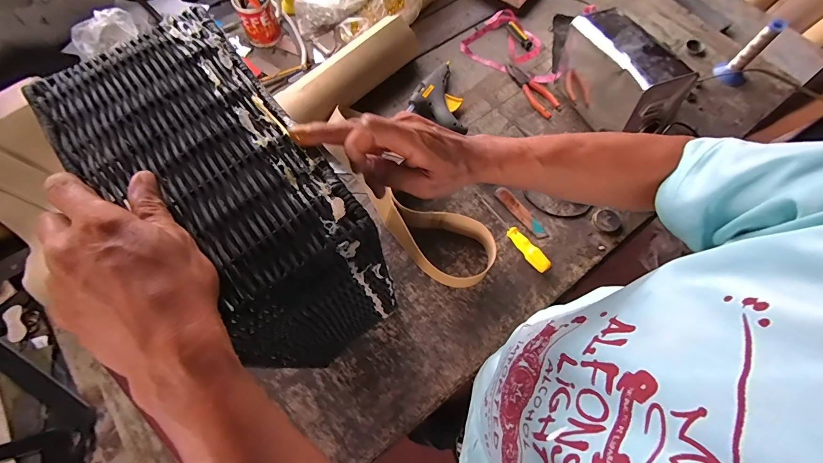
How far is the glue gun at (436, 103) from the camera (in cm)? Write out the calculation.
Edge pixels: (444, 63), (464, 134)
Physical size parallel to the image plane ≈ 16.6 cm
Size in pixels = √((464 − 444)² + (134 − 63)²) = 74 px
Focal length ≈ 350 px
Distance from the camera = focal length × physical size / size in pixels = 350 × 16.6 / 74 = 78.5 cm
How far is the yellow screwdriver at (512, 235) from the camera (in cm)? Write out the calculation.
Edge pixels: (476, 194), (548, 270)
Physical size parallel to the image plane ≈ 19.9 cm
Size in pixels = √((548 − 476)² + (270 − 194)²) = 105 px
Distance from the camera = focal length × physical size / size in pixels = 350 × 19.9 / 105 = 66.3 cm
